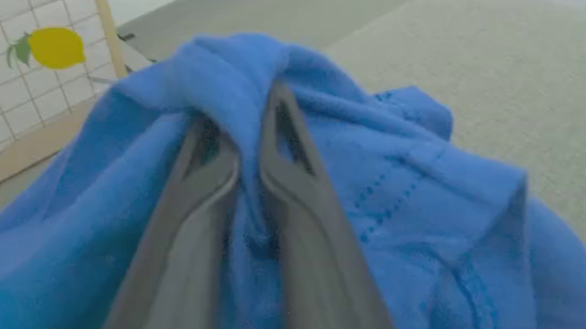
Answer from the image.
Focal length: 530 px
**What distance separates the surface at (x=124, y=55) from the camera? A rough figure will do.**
96 cm from the camera.

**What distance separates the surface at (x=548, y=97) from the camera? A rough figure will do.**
45 cm from the camera.

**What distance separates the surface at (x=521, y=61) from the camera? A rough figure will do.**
49 cm from the camera.

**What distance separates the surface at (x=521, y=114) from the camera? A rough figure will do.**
44 cm from the camera.

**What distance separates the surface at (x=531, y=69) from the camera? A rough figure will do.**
48 cm from the camera.

